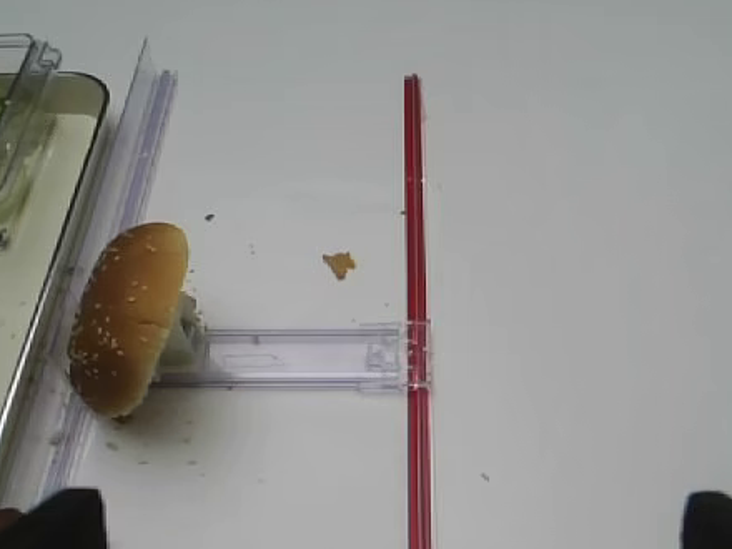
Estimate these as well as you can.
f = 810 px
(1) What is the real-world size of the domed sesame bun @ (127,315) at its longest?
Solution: 85 millimeters
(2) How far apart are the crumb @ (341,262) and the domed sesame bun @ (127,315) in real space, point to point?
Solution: 147 millimeters
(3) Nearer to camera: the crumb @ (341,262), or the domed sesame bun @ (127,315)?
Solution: The domed sesame bun
